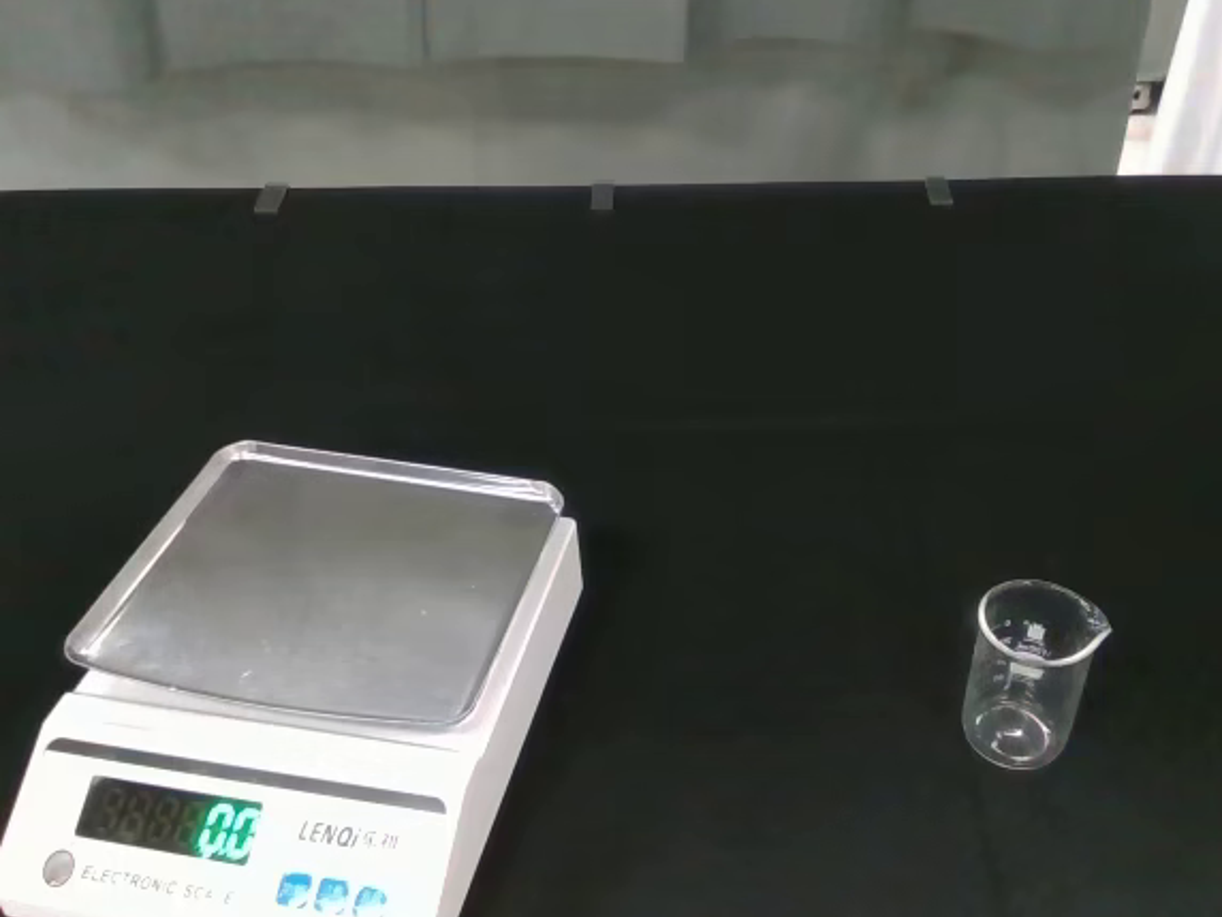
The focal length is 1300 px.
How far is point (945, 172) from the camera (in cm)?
113.9
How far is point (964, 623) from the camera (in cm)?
69.0
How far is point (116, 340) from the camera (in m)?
0.881
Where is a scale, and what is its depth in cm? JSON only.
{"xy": [268, 776], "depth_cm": 54.2}
